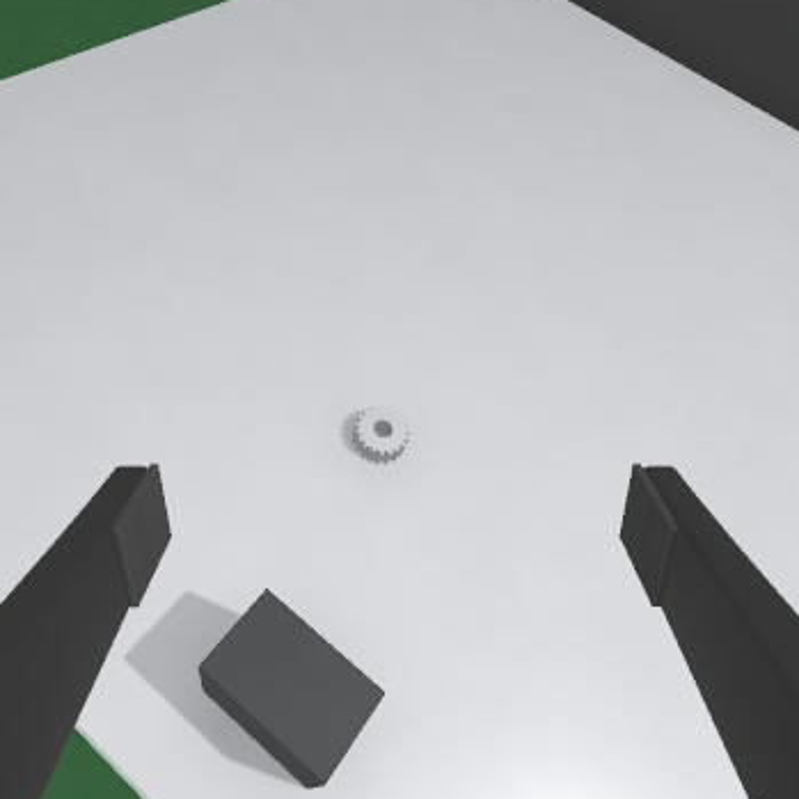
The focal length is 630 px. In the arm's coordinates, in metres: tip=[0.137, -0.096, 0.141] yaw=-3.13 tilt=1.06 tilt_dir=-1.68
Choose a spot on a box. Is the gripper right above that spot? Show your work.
Box: pixel (289, 690)
Where the gripper would land, going straight down: (301, 670)
Offset right in the image ~ -0.005 m
Offset up in the image ~ -0.008 m
Image right, in the arm's axes = (cos(yaw), sin(yaw)) = (cos(-3.13), sin(-3.13)) = (-1.000, -0.012)
Image up, in the arm's axes = (-sin(yaw), cos(yaw)) = (0.012, -1.000)
Move = offset right * image right + offset up * image up = -0.005 * (-1.000, -0.012) + (-0.008) * (0.012, -1.000) = (0.005, 0.008) m
Target = tip + move = (0.137, -0.096) + (0.005, 0.008) = (0.142, -0.088) m
Length of the move = sqrt(0.005**2 + 0.008**2) = 0.009 m
Lined up (within 0.02 m)? 0.009 < 0.02, so yes
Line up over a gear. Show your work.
Gear: pixel (383, 424)
Where the gripper would land, going straight down: (301, 670)
Offset right in the image ~ 0.048 m
Offset up in the image ~ 0.162 m
Image right, in the arm's axes = (cos(yaw), sin(yaw)) = (cos(-3.13), sin(-3.13)) = (-1.000, -0.012)
Image up, in the arm's axes = (-sin(yaw), cos(yaw)) = (0.012, -1.000)
Move = offset right * image right + offset up * image up = 0.048 * (-1.000, -0.012) + 0.162 * (0.012, -1.000) = (-0.046, -0.163) m
Target = tip + move = (0.137, -0.096) + (-0.046, -0.163) = (0.091, -0.259) m
Length of the move = sqrt((-0.046)**2 + (-0.163)**2) = 0.169 m
Lined up before the move (within 0.02 m)? 0.169 >= 0.02, so no
